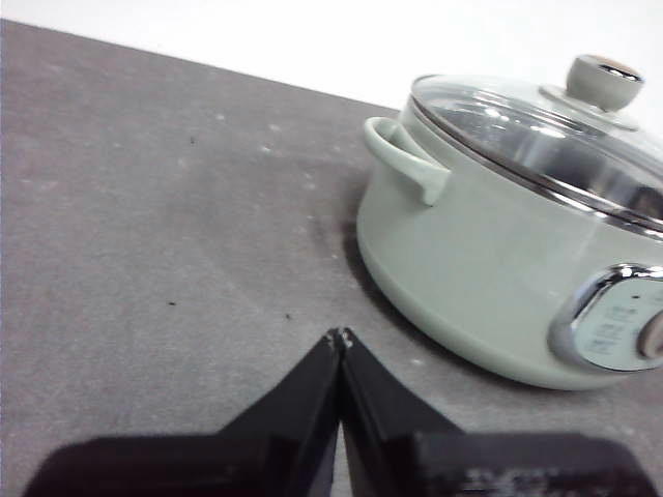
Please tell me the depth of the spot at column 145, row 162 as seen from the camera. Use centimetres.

About 42.8 cm.

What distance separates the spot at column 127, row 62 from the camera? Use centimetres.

Roughly 62.6 cm from the viewpoint.

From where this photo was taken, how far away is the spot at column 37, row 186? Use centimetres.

It's about 35.2 cm away.

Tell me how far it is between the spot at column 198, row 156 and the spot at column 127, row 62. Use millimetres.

My estimate is 264 mm.

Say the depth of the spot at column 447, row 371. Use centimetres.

Approximately 31.5 cm.

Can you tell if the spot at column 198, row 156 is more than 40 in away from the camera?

no

